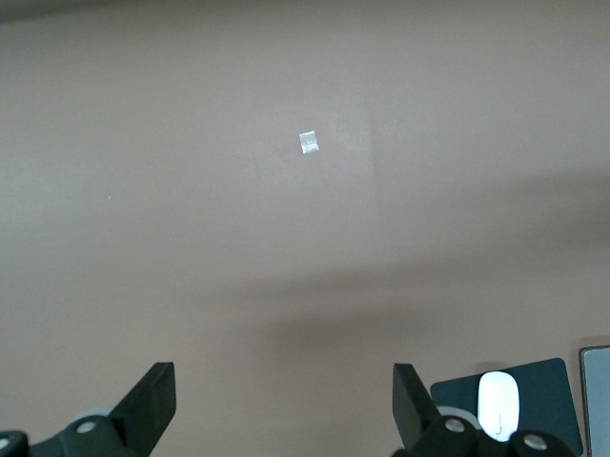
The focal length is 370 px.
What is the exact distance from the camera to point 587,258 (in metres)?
0.54

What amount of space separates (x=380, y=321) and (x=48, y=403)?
0.58 m

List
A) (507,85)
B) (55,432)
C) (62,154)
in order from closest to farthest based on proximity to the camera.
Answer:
(507,85) < (62,154) < (55,432)

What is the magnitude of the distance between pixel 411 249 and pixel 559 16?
1.253 ft

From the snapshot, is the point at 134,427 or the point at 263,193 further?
the point at 263,193

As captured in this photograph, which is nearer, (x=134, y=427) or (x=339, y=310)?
(x=134, y=427)

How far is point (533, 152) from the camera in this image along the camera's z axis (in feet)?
1.74

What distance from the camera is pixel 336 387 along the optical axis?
0.58 meters

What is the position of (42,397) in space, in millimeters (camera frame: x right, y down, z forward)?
(-451, 280, 622)

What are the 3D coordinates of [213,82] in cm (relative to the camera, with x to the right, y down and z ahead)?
(-14.2, -22.5, 55.1)

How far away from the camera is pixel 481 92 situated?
1.729 ft

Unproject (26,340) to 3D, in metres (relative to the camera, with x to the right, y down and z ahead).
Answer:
(-0.473, 0.181, 0.615)

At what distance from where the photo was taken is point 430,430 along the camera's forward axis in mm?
104

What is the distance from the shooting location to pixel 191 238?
0.58 metres

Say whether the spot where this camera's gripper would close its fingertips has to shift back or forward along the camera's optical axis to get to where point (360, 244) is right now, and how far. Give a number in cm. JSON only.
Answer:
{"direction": "forward", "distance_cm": 39.7}

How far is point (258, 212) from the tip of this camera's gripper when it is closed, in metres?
0.42

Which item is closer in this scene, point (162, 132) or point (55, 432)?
point (162, 132)

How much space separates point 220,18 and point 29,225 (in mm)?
448

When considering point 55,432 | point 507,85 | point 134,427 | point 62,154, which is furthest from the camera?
point 55,432

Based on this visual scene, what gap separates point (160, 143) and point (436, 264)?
1.506ft

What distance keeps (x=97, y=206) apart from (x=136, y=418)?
553 millimetres

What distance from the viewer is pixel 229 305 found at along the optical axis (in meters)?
0.58

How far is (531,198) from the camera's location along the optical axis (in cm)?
53.8

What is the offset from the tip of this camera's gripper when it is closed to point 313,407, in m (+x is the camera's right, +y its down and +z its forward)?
(0.019, 0.218, 0.426)

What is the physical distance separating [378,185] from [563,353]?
38.1 centimetres

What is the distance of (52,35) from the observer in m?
0.56

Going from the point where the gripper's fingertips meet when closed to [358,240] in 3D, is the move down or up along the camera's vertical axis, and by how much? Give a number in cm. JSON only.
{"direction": "up", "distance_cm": 5.0}
